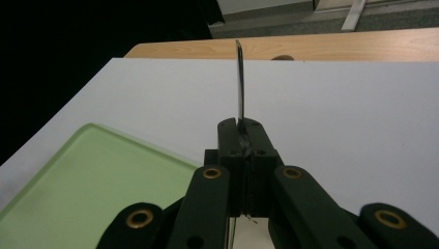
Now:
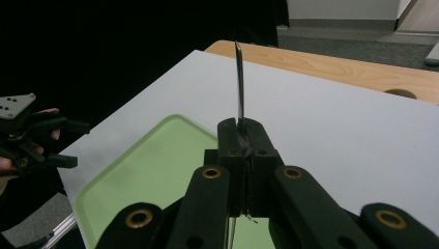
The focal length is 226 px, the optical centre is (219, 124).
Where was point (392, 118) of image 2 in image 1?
[271, 81]
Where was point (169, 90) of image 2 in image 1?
[85, 102]
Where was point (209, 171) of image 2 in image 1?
on the gripper
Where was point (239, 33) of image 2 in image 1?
[175, 36]
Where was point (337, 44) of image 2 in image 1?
[268, 30]
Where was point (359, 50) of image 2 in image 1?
[288, 32]
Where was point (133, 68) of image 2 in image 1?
[63, 90]
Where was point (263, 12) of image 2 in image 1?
[191, 12]
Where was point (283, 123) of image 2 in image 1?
[184, 108]
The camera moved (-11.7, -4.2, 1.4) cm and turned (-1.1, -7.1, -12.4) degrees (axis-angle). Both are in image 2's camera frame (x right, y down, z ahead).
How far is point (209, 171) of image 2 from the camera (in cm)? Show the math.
Match in image 1: it moves with the camera, so can't triangulate
Depth ≈ 7.3 cm
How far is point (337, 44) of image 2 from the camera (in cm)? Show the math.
Match in image 1: (268, 30)
Lens distortion: small
Corrected for the turn = (268, 30) rotated by (1.1, 7.1, 12.4) degrees = (319, 37)
Shift in x = 319 - 337 = -18 px
Pixels from centre = 319 - 219 = 100 px
Depth = (focal length · move right - pixels from centre · move ahead) / shift = (226 · (-11.7) - 100 · 1.4) / (-18) = (-2644.2 - 140) / (-18) = -2784.2 / (-18) = 154.7 cm
